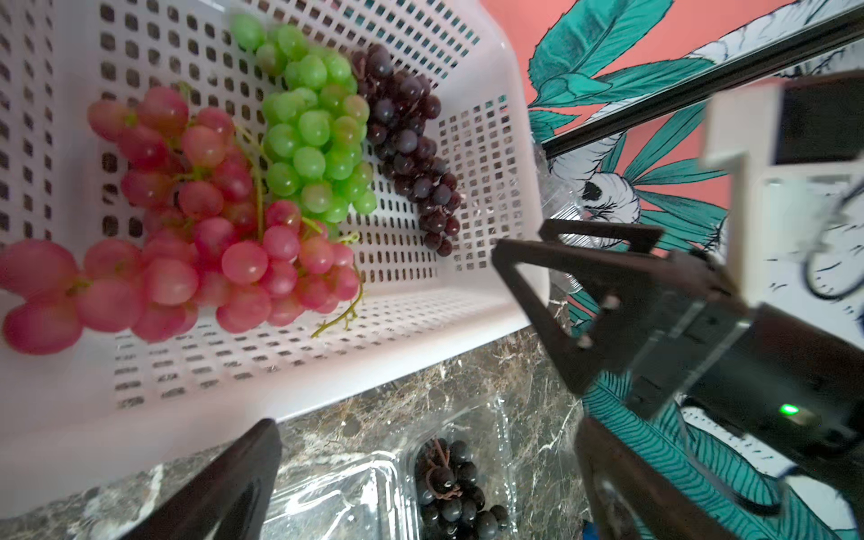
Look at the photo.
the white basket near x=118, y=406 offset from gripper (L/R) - left 9.0 centimetres
